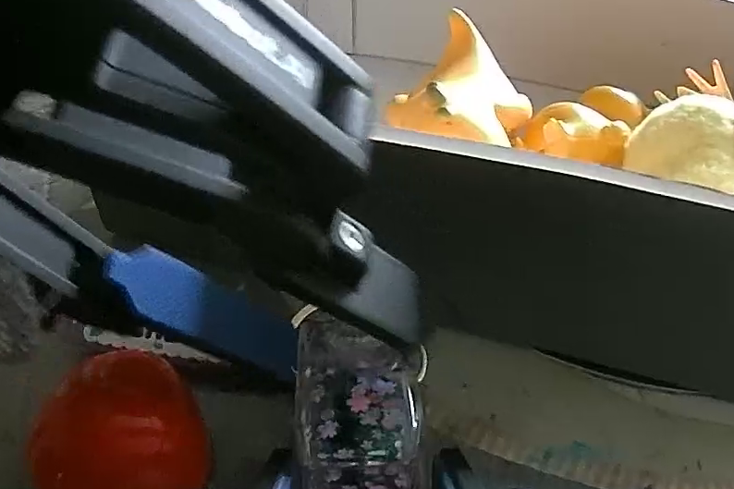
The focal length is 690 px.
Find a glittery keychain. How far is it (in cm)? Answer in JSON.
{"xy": [357, 406], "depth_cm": 13.4}
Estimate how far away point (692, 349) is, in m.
0.184
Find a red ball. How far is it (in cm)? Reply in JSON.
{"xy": [116, 444], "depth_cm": 16.6}
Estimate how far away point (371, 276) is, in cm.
14.1
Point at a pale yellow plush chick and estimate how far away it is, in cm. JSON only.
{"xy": [701, 139], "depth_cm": 20.1}
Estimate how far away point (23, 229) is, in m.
0.144
